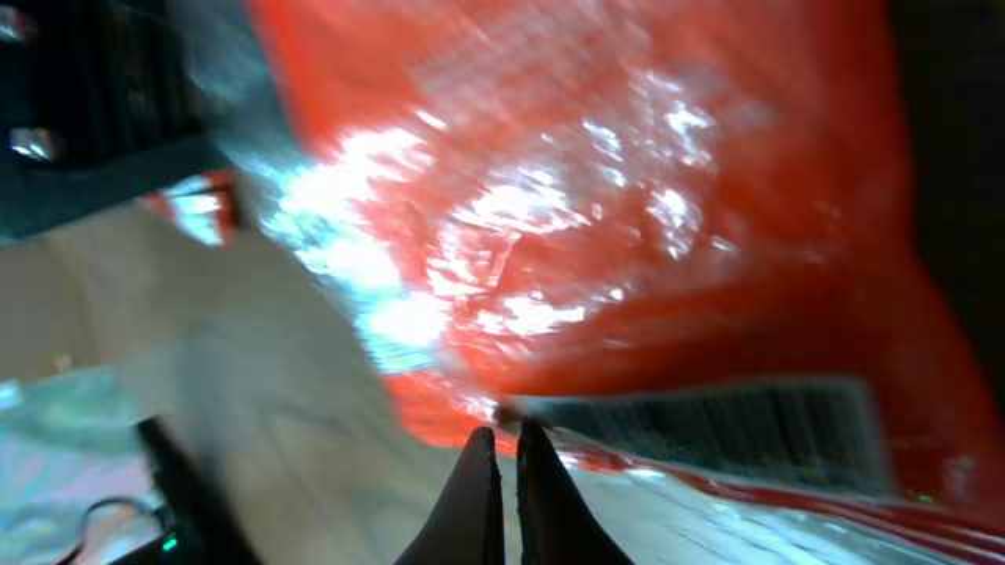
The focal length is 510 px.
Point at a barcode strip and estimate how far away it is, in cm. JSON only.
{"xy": [708, 422], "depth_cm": 8.4}
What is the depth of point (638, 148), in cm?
7.7
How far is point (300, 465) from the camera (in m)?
0.243
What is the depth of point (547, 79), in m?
0.084
